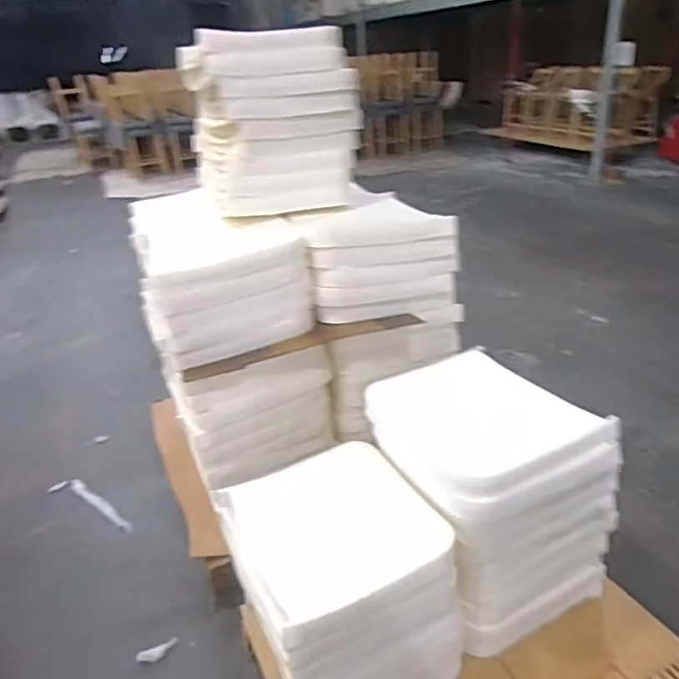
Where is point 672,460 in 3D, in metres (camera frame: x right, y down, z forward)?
(1.262, 0.456, 2.168)

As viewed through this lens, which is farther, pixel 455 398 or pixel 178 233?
pixel 178 233

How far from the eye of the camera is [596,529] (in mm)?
1420

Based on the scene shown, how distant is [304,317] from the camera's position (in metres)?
1.629

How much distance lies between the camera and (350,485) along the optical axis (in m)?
1.419

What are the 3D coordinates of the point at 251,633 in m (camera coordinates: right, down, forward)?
(-0.240, 0.803, 1.563)

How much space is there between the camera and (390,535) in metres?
1.346

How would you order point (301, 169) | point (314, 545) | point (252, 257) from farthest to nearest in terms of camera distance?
1. point (301, 169)
2. point (252, 257)
3. point (314, 545)

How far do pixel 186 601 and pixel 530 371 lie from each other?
1886 mm

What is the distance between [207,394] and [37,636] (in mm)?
892

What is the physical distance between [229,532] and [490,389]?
718 mm

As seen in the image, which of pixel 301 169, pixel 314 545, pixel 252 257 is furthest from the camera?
pixel 301 169

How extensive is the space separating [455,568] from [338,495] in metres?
0.319

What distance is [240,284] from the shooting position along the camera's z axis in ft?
5.047

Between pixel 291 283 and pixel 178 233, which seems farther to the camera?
pixel 178 233

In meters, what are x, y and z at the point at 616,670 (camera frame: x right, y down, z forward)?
(0.662, 0.789, 1.366)

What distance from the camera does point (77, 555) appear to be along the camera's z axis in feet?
6.312

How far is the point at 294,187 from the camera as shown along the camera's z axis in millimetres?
1790

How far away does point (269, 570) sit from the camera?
1307mm

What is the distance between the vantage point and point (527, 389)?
4.584 feet

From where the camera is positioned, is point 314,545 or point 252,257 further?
point 252,257

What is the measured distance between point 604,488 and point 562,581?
28.2 cm

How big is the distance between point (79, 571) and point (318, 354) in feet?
3.514
